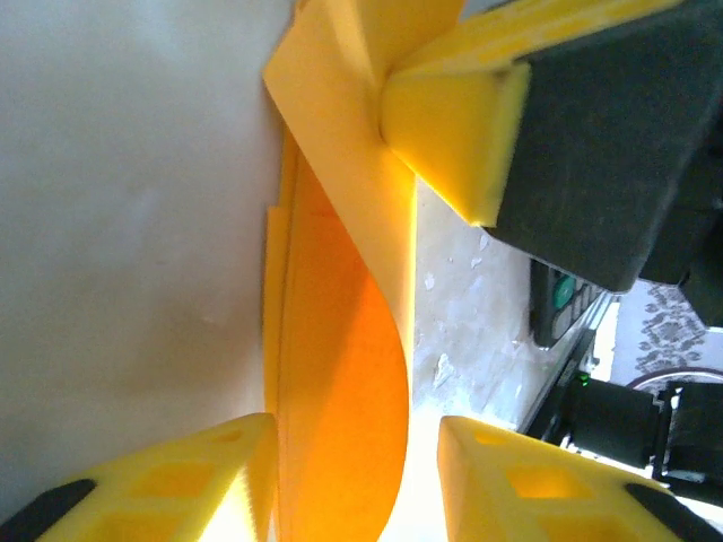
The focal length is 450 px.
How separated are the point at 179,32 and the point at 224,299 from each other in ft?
0.15

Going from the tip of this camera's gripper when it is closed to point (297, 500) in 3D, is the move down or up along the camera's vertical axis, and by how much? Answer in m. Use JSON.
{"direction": "down", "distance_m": 0.017}

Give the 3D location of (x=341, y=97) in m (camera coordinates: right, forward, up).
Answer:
(-0.003, 0.100, 0.040)

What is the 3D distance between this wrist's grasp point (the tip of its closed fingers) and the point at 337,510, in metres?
0.02

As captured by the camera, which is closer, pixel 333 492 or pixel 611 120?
pixel 611 120

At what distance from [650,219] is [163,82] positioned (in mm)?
92

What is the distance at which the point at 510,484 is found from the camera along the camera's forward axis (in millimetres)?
64

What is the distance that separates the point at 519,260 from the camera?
0.23 m

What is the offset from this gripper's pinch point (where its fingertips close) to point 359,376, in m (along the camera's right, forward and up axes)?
(0.000, 0.007, 0.011)

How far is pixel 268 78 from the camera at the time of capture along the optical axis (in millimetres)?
87

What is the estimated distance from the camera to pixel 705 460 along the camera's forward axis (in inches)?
11.60

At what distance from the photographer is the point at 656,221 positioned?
0.09m

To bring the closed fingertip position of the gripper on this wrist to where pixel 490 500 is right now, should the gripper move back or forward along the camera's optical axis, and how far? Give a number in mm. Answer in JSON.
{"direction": "back", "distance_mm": 33}

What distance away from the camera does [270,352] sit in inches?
3.87

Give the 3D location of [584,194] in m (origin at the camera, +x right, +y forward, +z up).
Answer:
(0.045, 0.086, 0.016)

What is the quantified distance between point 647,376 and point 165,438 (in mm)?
705

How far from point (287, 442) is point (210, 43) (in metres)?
0.08

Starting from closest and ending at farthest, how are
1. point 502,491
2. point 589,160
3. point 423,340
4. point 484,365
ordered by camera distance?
point 502,491 < point 589,160 < point 423,340 < point 484,365

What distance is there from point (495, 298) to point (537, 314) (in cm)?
6.4

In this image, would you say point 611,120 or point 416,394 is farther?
point 416,394

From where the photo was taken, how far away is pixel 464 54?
0.309 ft

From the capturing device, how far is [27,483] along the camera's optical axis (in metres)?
0.07

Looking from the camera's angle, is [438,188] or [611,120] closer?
[611,120]

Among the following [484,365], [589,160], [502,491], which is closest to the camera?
[502,491]

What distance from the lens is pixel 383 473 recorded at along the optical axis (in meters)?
0.10

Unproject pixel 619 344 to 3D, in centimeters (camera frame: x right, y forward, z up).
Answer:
(38.2, 63.5, -10.1)

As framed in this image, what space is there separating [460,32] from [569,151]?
0.05 metres
